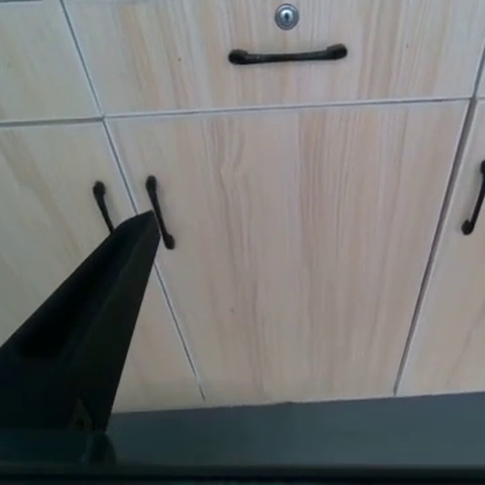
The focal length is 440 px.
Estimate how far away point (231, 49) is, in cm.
47.6
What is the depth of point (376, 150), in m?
0.597
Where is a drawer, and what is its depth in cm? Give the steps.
Location: (156, 42)
Edge pixels: (85, 56), (478, 56)
Size in the image = 478 − 85 = 393 px
Actual size ≈ 44.1 cm
Distance from the camera = focal length × actual size / size in the image = 440 × 44.1 / 393 = 49.4 cm
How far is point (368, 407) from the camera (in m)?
1.088
